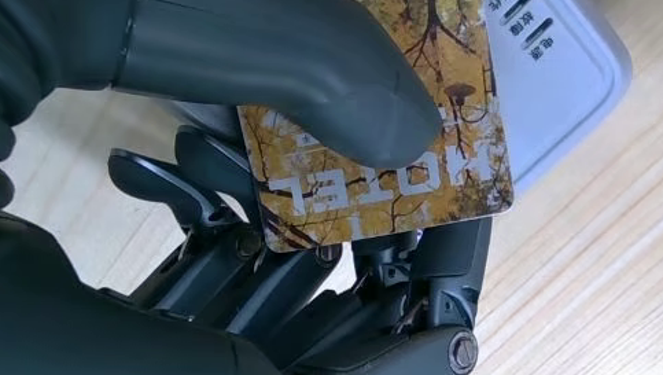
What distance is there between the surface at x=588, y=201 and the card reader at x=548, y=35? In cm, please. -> about 8.8 centimetres
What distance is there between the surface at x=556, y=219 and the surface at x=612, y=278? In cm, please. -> about 4.0 centimetres
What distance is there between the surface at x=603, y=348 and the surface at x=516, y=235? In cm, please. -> about 7.6 centimetres
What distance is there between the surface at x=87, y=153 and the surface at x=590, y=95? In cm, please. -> about 14.8 centimetres
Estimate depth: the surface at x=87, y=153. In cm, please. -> about 19.4 centimetres
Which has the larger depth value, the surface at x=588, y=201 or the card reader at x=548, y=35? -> the surface at x=588, y=201
